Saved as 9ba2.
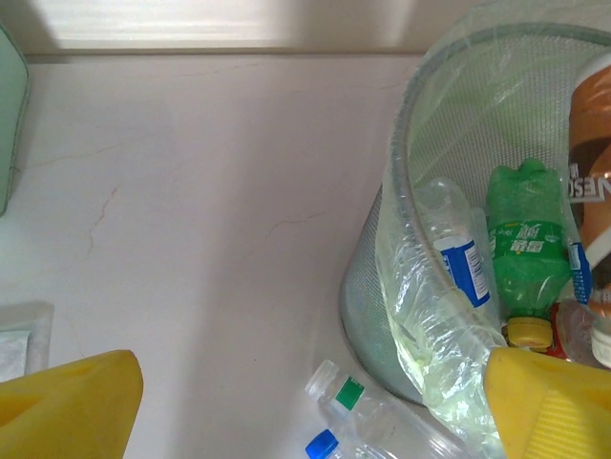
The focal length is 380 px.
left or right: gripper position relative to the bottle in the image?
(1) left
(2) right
(1)
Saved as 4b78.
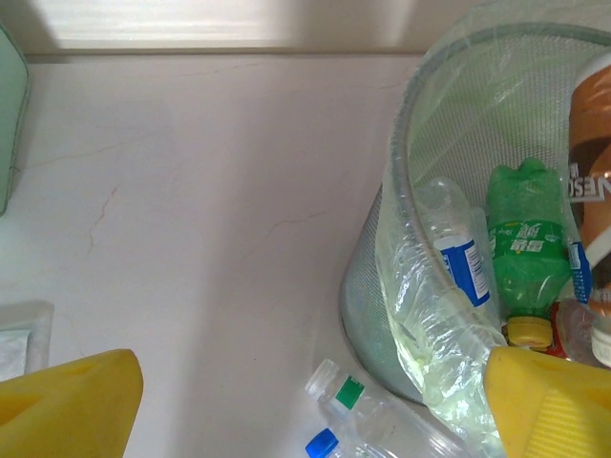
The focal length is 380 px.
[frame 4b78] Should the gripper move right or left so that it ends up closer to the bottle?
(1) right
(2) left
(1)
